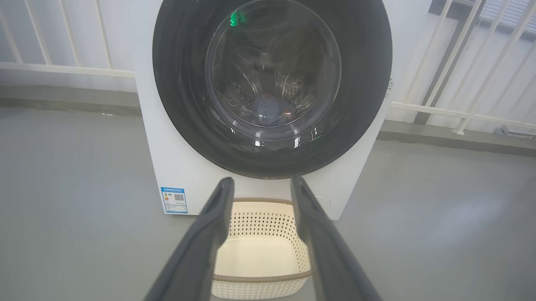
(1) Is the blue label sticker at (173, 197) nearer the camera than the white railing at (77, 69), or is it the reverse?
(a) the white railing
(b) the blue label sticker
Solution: b
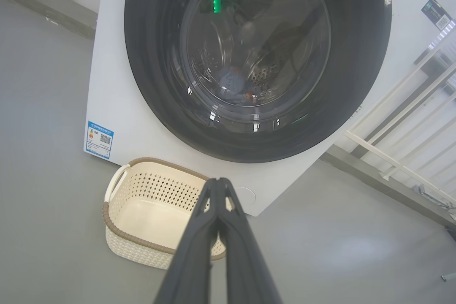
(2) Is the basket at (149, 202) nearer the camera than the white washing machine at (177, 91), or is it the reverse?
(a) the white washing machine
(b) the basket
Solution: a
